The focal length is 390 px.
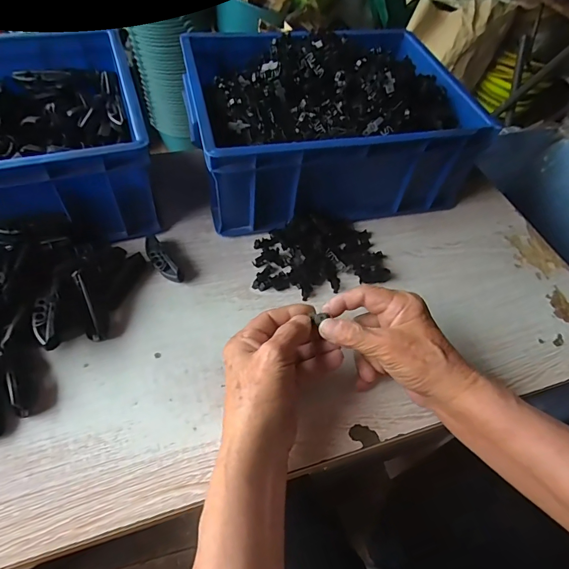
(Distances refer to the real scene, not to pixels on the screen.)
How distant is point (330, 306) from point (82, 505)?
25.8 cm

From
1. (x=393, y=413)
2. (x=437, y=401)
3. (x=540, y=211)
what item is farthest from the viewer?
(x=540, y=211)

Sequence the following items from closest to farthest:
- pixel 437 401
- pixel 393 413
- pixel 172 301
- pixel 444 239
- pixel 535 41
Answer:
pixel 437 401
pixel 393 413
pixel 172 301
pixel 444 239
pixel 535 41

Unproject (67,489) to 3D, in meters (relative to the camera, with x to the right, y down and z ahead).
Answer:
(-0.174, 0.164, 0.315)

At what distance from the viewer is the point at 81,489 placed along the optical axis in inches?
12.42

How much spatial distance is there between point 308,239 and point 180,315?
0.170 metres

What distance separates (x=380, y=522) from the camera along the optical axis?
101.8cm

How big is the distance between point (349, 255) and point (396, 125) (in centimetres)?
15.5

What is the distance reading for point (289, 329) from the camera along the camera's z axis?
12.97 inches

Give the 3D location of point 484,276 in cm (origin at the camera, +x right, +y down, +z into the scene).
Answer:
(24.6, -1.0, 48.3)

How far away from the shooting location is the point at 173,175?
0.516m

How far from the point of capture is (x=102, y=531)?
0.987 feet

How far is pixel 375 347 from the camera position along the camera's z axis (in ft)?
1.080

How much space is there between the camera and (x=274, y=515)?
0.936ft

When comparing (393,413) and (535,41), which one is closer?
(393,413)

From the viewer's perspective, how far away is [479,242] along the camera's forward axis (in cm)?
51.1

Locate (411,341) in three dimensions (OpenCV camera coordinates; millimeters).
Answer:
(105, 47, 327)

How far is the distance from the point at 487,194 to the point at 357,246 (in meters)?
0.235

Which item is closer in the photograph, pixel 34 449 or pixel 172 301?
pixel 34 449

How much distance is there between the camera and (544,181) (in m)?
0.831

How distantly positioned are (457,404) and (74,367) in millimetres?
343

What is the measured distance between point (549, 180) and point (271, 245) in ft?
2.272

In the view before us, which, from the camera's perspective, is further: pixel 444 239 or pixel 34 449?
pixel 444 239
